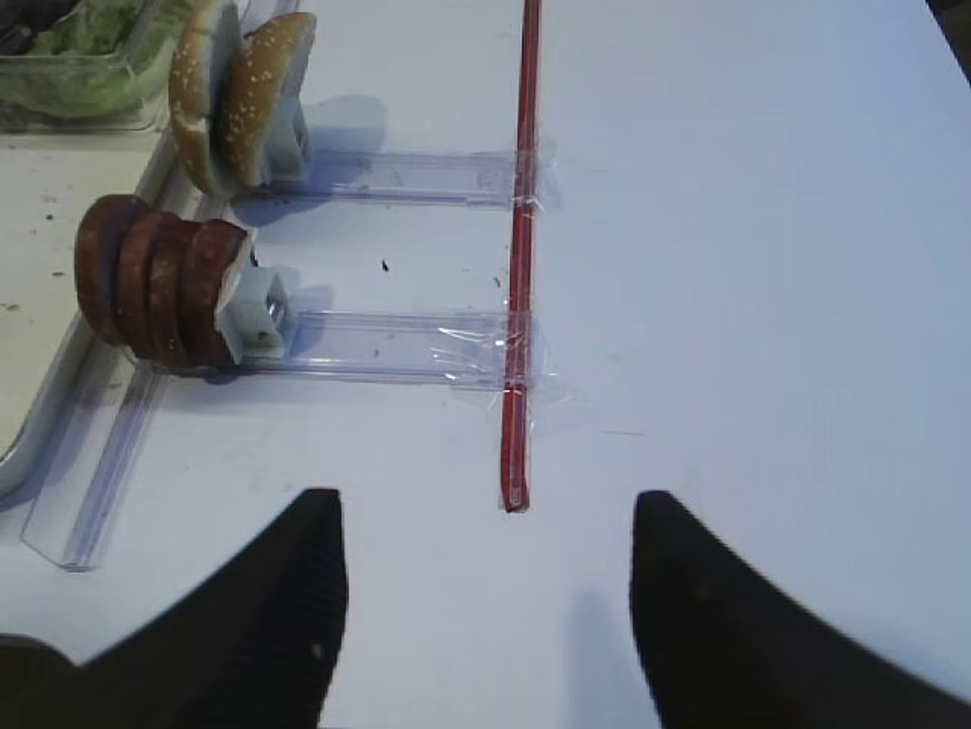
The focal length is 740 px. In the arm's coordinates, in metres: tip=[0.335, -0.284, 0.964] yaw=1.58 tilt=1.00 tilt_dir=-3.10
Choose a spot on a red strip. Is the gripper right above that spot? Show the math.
Red strip: pixel (513, 462)
Going straight down, the gripper lands at: (508, 718)
Gap right in the image ≈ 0.004 m
Gap up in the image ≈ 0.095 m
Image right, in the arm's axes = (cos(yaw), sin(yaw)) = (cos(1.58), sin(1.58)) = (-0.009, 1.000)
Image up, in the arm's axes = (-sin(yaw), cos(yaw)) = (-1.000, -0.009)
Move = gap right × image right + gap up × image up = 0.004 × (-0.009, 1.000) + 0.095 × (-1.000, -0.009) = (-0.095, 0.003) m
Target = tip + move = (0.335, -0.284) + (-0.095, 0.003) = (0.240, -0.281) m
Distance to move = √((-0.095)² + 0.003²) = 0.095 m
Lined up (within 0.02 m)? 0.095 ≥ 0.02, so no
